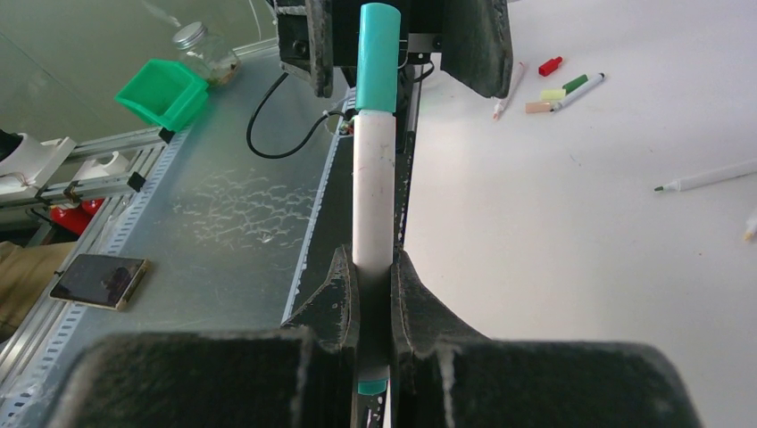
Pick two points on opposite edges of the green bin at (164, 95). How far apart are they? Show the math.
Physical size ~ 13.3 cm
Edge pixels: (144, 120), (185, 66)
Apparent size = sqrt((185 - 144)**2 + (120 - 66)**2) = 68 px
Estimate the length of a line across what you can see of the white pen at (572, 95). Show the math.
Physical size ~ 8.5 cm
Edge pixels: (551, 110), (604, 74)
Apparent size = sqrt((604 - 551)**2 + (110 - 74)**2) = 64 px
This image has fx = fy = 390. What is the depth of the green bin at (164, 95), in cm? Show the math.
Distance = focal length * physical size / apparent size = 390 * 13.3 / 68 = 76.3 cm
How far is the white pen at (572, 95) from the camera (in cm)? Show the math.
Distance = focal length * physical size / apparent size = 390 * 8.5 / 64 = 51.8 cm
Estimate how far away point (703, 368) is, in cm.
29.0
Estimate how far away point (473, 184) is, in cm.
46.0
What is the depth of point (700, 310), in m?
0.312
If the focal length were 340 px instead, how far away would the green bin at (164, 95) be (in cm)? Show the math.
Distance = focal length * physical size / apparent size = 340 * 13.3 / 68 = 66.5 cm
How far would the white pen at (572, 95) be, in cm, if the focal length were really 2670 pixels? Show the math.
Distance = focal length * physical size / apparent size = 2670 * 8.5 / 64 = 354.6 cm
